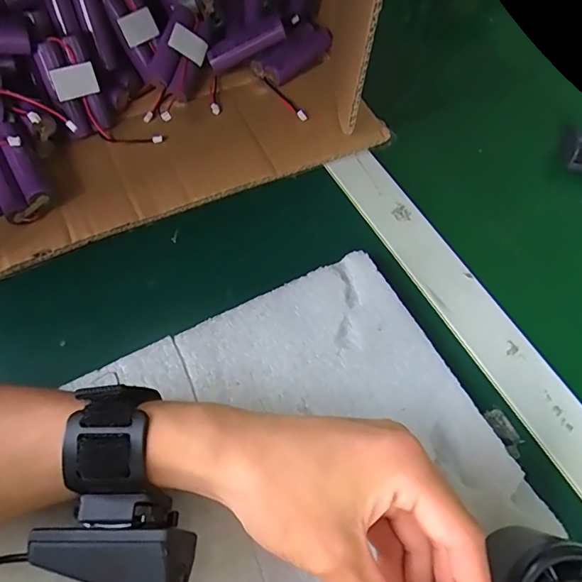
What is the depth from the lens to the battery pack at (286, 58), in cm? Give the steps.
Opposite edges: (260, 76), (326, 28)
Real size parallel to the image plane ≈ 7.1 cm
Apparent size = √((326 − 260)² + (76 − 28)²) = 82 px
Focal length ≈ 480 px
Distance = focal length × real size / apparent size = 480 × 7.1 / 82 = 41.6 cm
